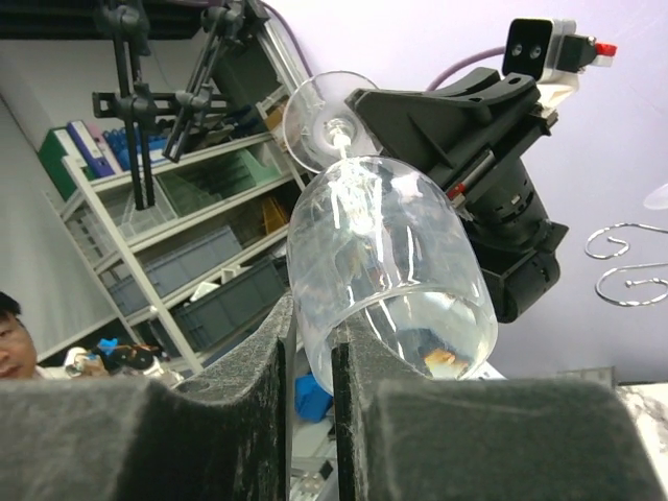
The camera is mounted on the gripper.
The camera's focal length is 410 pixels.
farther object (the point at column 412, row 351 | the point at column 636, row 163): point at column 636, row 163
farther object (the point at column 182, row 419 | the point at column 134, row 132): point at column 134, row 132
farther object (the point at column 73, row 29 | the point at column 428, row 32): point at column 73, row 29
direct distance the point at column 636, row 163–the point at column 73, row 29 (cm): 299.0
